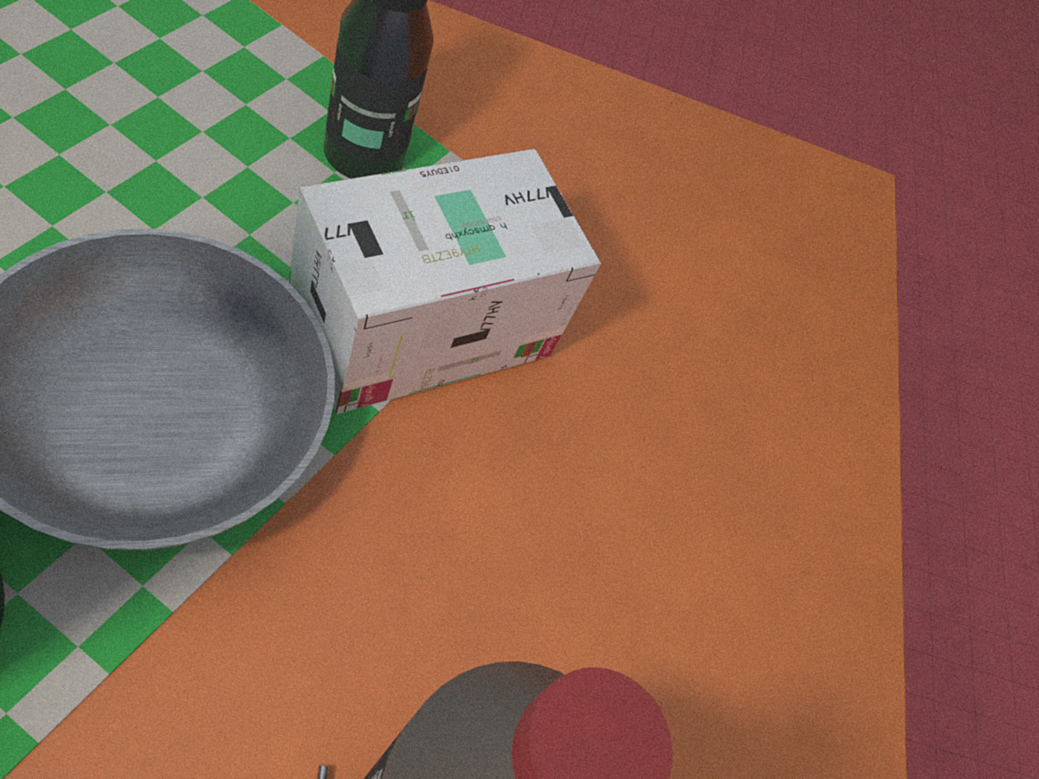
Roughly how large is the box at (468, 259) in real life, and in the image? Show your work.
Real size ≈ 12.3 cm
Endpoints: (307, 303), (580, 229)
Size in pixels = √((580 - 307)² + (303 - 229)²) = 283 px
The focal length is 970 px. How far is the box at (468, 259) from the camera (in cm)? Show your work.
Depth = focal length × real size / size in pixels = 970 × 12.3 / 283 = 42.2 cm
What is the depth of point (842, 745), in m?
0.420
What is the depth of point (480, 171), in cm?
42.5
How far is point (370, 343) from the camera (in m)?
0.390
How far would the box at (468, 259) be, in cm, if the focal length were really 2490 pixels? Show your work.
Depth = focal length × real size / size in pixels = 2490 × 12.3 / 283 = 108.2 cm
